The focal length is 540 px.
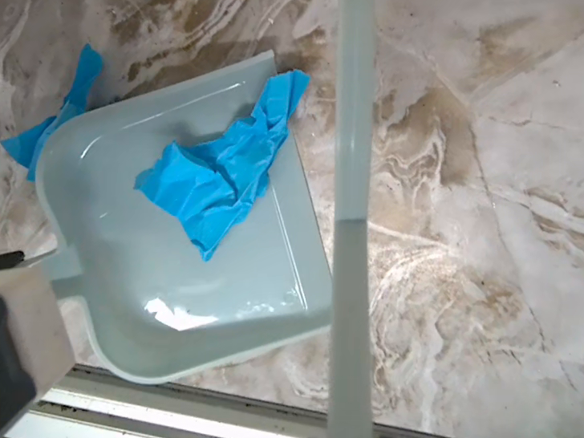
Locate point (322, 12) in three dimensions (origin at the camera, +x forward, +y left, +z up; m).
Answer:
(0.236, -0.014, 0.088)

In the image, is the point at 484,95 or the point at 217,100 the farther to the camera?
the point at 217,100

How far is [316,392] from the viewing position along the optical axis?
300 millimetres

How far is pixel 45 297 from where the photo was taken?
160 millimetres

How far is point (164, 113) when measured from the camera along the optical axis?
25.9 centimetres

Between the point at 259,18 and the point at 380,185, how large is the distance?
0.092 meters

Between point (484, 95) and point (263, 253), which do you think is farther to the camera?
point (263, 253)

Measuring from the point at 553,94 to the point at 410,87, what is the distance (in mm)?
63

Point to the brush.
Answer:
(353, 101)

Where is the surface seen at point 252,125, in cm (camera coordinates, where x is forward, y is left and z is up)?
(25.2, 1.7, 4.2)

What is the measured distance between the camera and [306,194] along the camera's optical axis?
0.265 m

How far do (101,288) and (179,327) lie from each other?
0.044 m

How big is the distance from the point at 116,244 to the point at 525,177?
0.203 m

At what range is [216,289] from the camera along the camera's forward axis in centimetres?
29.0

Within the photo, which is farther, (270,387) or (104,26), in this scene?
(270,387)

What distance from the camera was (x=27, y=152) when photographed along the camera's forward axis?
272 mm

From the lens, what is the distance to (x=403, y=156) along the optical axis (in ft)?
0.815

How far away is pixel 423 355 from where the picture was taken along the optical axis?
27.8cm
